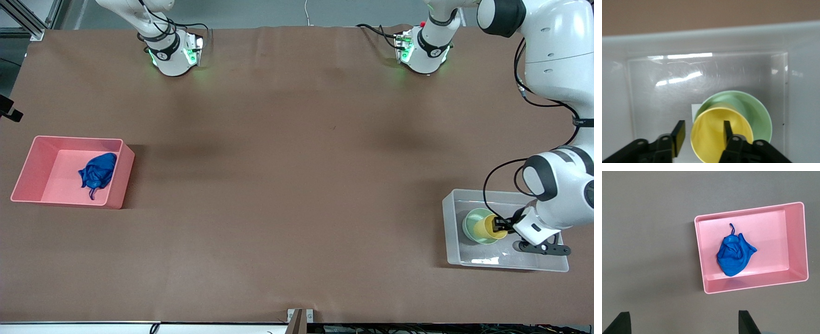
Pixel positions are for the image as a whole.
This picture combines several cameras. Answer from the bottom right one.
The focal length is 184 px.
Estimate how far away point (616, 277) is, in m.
0.660
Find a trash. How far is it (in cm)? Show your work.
Location: (733, 256)
Edge pixels: (719, 264), (744, 238)
Apparent span = sqrt((744 - 719)**2 + (264 - 238)**2) = 36 px
Real span ~ 12.2 cm
Depth = focal length * real span / apparent span = 184 * 12.2 / 36 = 62.4 cm
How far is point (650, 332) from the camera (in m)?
0.685
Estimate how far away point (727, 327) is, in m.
0.677
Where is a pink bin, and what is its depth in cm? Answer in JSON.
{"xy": [747, 286], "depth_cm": 57.2}
